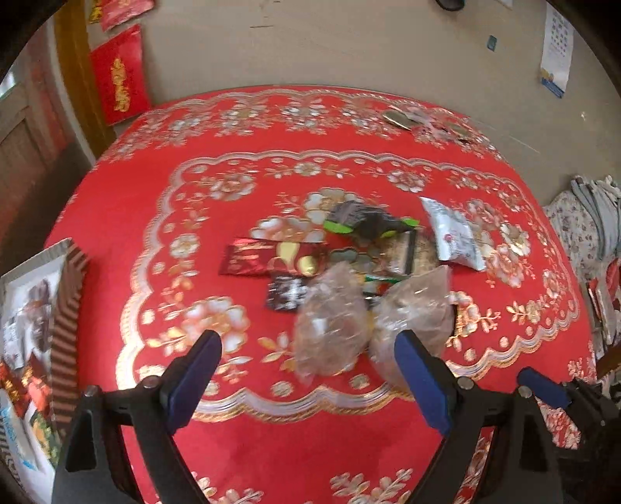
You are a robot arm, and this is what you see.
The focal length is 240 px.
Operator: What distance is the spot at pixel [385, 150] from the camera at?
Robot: 28.7 centimetres.
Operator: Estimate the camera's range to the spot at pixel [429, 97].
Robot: 43.8 centimetres.
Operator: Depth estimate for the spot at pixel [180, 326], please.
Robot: 15.5 centimetres.
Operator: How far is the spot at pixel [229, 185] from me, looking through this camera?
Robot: 23.2 centimetres.
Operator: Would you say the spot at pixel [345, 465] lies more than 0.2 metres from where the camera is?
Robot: No.
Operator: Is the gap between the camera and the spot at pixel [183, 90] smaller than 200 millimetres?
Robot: No.
